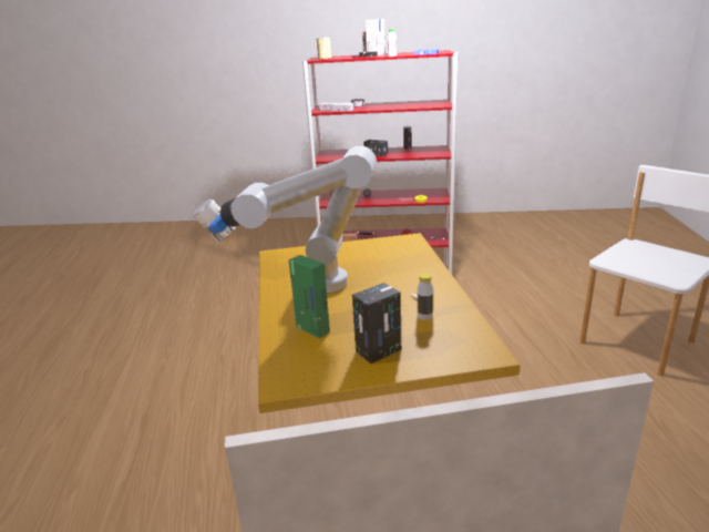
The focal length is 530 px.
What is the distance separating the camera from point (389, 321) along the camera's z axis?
47.19 inches

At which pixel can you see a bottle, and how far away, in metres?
(424, 297), 1.346 metres

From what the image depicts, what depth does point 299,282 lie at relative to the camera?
4.241 feet

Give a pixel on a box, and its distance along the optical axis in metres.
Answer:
[309, 295], 1.282 metres

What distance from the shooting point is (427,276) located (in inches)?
52.70

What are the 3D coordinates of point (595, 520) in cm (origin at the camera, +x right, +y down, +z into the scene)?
(39.4, 41.6, 86.2)

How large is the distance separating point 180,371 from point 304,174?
5.615 feet

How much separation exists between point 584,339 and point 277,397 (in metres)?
2.081

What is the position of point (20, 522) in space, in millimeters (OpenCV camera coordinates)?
(-1208, 927, 1905)

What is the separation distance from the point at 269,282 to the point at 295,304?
306 millimetres

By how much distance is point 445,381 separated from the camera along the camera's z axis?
1165mm

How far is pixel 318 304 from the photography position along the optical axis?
1.285m

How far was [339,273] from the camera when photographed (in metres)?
1.573

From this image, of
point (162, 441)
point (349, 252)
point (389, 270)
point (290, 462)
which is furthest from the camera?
point (162, 441)

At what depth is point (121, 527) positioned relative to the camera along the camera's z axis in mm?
1865

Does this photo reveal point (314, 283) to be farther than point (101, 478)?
No

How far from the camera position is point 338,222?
1459 mm

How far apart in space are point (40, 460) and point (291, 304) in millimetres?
1490

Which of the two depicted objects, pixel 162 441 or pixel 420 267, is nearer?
pixel 420 267
